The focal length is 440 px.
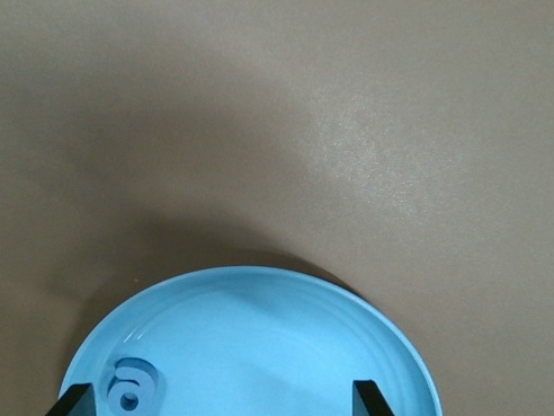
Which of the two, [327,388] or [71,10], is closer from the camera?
[71,10]

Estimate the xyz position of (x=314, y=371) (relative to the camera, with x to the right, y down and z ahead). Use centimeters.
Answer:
(2.0, 8.7, 23.0)

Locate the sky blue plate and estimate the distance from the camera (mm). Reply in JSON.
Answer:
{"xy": [274, 339], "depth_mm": 226}

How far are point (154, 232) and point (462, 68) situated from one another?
0.168 m

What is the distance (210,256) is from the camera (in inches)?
8.72

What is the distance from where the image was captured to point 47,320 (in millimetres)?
225

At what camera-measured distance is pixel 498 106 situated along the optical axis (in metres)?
0.214

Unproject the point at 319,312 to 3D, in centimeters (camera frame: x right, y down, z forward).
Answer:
(2.1, 5.3, 21.8)

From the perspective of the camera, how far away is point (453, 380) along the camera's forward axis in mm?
238

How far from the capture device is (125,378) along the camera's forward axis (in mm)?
220

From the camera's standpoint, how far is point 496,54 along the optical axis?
210mm

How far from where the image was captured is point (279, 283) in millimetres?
209

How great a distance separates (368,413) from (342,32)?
0.162m

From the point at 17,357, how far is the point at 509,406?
0.274m

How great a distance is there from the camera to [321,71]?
0.209 meters

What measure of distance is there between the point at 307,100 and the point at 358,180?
4.6 cm

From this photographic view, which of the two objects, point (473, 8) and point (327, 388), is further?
point (327, 388)
